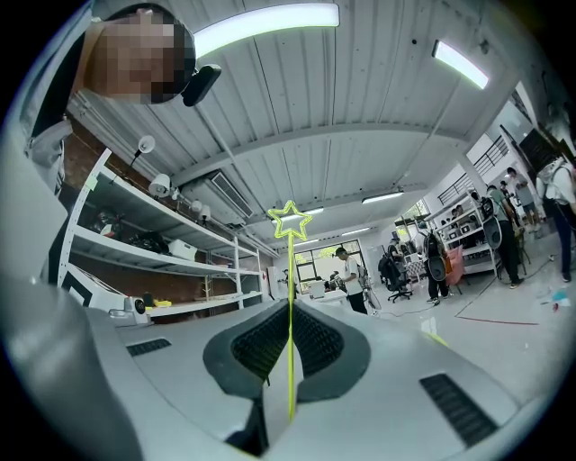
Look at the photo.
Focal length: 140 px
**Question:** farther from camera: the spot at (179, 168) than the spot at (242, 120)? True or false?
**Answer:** True

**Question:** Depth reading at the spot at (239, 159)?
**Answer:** 5.5 ft

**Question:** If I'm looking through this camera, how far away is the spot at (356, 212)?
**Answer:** 14.2 ft

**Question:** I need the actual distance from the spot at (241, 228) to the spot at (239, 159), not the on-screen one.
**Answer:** 6.3 ft

